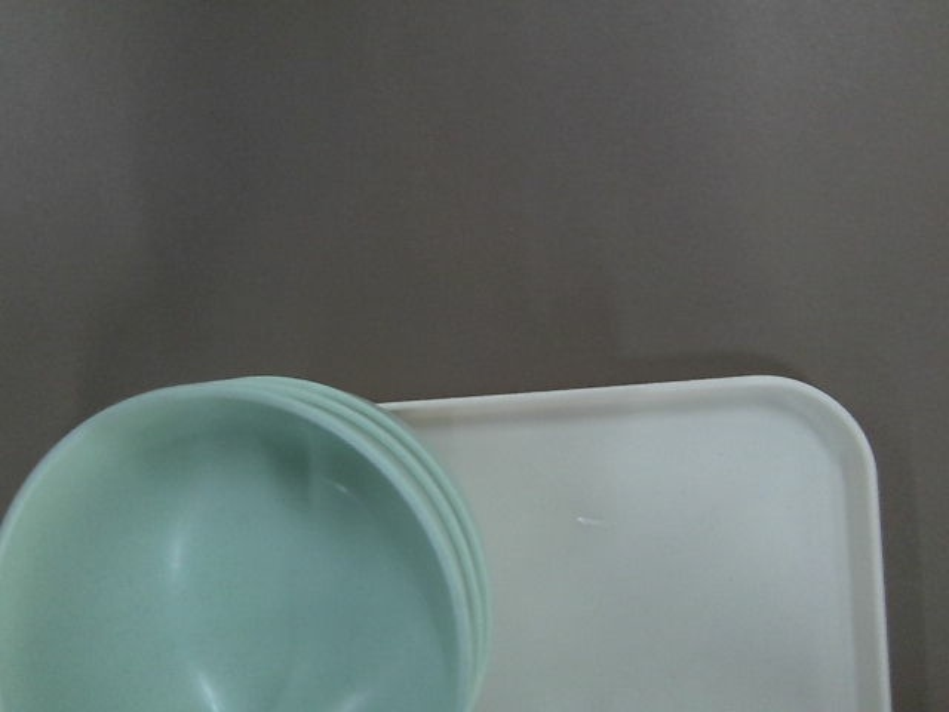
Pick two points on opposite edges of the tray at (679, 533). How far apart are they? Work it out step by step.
True size ≈ 13.1 cm
Opposite edges: (489, 563), (879, 540)
Apparent size = √((879 - 489)² + (563 - 540)²) = 391 px
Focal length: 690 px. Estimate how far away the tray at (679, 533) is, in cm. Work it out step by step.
Distance = focal length × true size / apparent size = 690 × 13.1 / 391 = 23.1 cm
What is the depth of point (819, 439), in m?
0.228
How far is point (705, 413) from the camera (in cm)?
23.5
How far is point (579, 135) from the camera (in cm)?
24.2
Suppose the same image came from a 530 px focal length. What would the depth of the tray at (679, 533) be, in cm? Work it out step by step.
Distance = focal length × true size / apparent size = 530 × 13.1 / 391 = 17.8 cm
